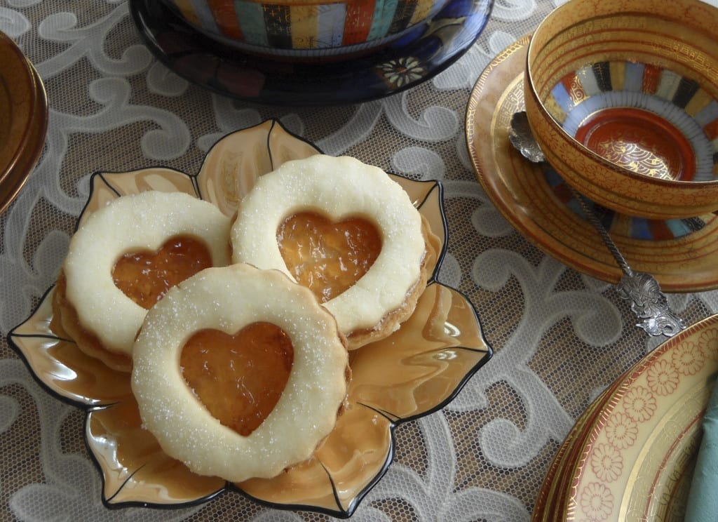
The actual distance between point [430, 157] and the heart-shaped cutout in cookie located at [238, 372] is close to 0.143 m.
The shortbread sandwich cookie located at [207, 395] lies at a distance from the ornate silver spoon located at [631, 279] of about 0.158 m.
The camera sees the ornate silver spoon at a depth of 0.353 m.
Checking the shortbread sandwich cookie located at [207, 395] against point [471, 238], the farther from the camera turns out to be point [471, 238].
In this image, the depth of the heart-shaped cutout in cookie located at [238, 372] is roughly 0.308 m.
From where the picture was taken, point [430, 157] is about 0.407 m away.
